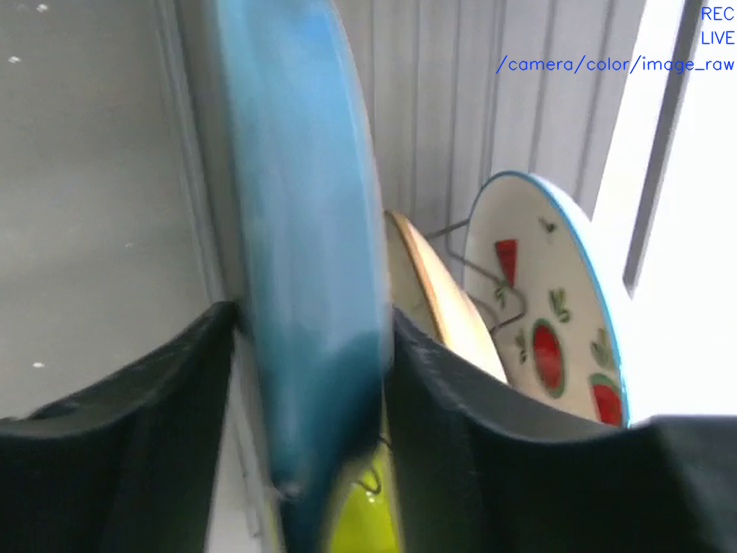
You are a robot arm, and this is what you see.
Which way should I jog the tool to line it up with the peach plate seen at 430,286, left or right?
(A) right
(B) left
(A)
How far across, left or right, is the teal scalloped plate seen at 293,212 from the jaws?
2 mm to the left.
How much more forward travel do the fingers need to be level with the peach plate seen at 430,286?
20 mm.
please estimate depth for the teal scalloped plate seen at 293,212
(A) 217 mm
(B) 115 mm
(B)
